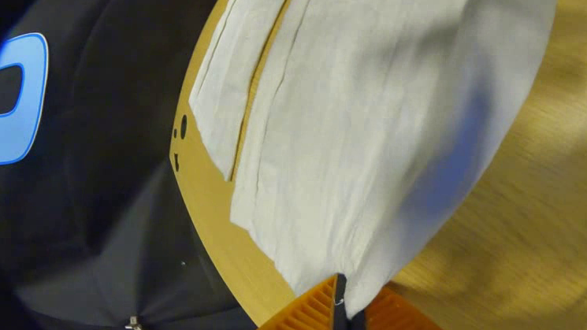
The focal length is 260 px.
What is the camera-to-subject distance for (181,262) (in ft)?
2.025

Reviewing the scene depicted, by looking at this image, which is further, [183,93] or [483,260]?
[183,93]

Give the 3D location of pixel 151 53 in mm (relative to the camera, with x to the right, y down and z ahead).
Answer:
(-344, -282, 462)

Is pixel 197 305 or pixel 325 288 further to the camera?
pixel 197 305

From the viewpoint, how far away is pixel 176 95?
594mm

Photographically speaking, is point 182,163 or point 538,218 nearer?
point 538,218

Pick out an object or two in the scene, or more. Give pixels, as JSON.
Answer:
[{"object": "trousers", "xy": [383, 59]}]

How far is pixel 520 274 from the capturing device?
0.063 metres

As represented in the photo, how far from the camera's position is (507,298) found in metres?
0.065

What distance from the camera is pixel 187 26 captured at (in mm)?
486

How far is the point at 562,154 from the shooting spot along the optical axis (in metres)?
0.053

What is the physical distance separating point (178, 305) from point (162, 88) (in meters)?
0.619

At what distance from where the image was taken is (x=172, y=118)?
2.044 ft

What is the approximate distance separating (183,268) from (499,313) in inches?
28.40

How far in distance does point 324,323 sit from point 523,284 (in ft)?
0.287

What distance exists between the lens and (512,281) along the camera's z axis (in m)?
0.065

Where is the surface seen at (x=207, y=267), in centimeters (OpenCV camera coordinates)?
(-26.1, 32.3, 64.2)

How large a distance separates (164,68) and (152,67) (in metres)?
0.034
